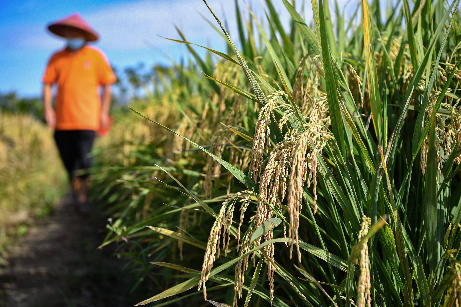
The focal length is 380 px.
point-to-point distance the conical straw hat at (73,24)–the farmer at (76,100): 68cm
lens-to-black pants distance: 330cm
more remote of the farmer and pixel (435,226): The farmer
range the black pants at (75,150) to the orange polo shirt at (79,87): 55cm
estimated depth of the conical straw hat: 327cm
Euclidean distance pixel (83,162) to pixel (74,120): 37cm
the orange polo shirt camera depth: 318cm
